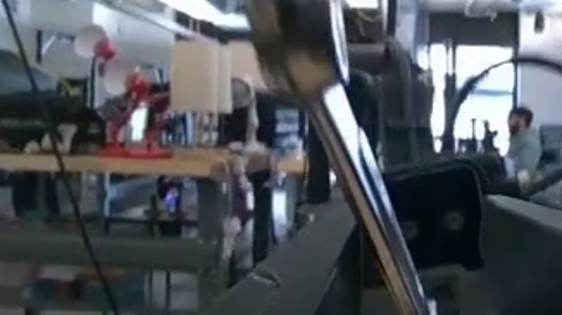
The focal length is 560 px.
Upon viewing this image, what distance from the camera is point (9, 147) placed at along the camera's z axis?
7.591ft

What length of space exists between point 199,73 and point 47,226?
3.325 feet

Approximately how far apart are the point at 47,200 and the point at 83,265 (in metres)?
0.739

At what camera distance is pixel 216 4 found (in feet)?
16.890

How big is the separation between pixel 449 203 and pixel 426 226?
0.013m

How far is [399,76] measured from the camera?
1.382 feet

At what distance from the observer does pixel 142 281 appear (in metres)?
2.501

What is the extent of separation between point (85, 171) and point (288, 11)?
2.160m

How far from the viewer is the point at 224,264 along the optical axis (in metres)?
2.144

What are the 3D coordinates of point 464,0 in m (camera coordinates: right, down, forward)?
(1.663, -1.427, 4.811)

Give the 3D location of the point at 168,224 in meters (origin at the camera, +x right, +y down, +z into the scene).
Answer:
(-0.461, 0.281, 2.506)

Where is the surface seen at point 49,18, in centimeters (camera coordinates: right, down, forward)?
(-204.2, -126.5, 537.4)

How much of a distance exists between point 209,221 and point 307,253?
6.673 feet

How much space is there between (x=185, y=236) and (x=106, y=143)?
0.467m

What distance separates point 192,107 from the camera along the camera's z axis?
6.779ft

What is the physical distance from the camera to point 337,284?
7.3cm

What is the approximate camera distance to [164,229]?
2.476 m

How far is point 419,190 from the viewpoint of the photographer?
0.715 feet
